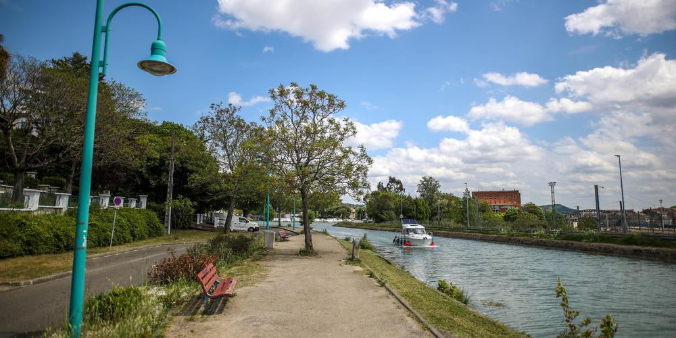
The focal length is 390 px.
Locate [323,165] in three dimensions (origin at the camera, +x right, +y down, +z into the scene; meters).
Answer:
(-0.71, -0.18, 19.16)

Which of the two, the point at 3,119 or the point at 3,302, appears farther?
the point at 3,119

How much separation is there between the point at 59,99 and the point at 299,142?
50.7 feet

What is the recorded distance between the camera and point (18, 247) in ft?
50.6

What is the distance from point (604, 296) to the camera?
1562 centimetres

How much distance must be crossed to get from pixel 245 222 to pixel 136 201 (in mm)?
14633

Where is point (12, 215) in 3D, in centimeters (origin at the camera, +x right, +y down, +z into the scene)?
(-1315, 190, 1573)

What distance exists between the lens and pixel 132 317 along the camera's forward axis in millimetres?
6496

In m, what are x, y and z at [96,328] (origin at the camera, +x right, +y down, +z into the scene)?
(-3.80, 2.52, 6.13)

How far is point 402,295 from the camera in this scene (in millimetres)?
10219

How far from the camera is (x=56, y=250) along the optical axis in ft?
57.2

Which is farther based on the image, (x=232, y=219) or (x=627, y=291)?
(x=232, y=219)

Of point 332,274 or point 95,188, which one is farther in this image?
point 95,188

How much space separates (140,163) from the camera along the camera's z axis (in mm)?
34500

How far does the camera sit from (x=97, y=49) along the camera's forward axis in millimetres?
6207

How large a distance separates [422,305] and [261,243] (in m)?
15.9

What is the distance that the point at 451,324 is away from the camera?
7742 mm

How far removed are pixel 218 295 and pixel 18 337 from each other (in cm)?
320

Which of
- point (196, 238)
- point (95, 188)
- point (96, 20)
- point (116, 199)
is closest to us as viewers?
point (96, 20)

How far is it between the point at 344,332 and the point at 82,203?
15.3ft

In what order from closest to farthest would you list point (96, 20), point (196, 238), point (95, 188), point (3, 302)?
point (96, 20) < point (3, 302) < point (196, 238) < point (95, 188)

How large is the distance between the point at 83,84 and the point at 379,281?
23.4 m

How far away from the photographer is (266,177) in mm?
19594
